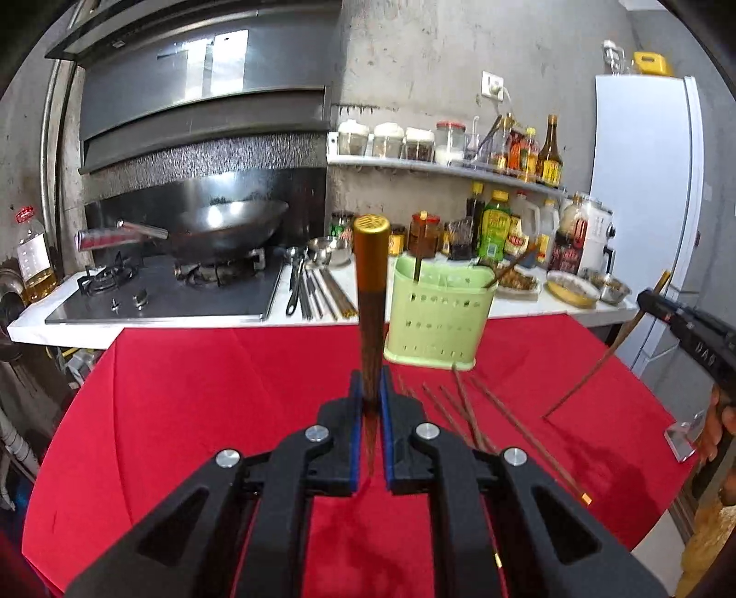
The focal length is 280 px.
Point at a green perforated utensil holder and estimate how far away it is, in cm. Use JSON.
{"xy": [438, 314], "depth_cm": 36.9}
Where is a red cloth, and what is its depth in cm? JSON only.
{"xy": [169, 397], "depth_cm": 30.3}
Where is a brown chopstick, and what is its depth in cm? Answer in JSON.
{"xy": [494, 399], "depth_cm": 34.4}
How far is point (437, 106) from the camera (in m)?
0.691
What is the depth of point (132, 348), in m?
0.368
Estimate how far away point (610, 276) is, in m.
0.738
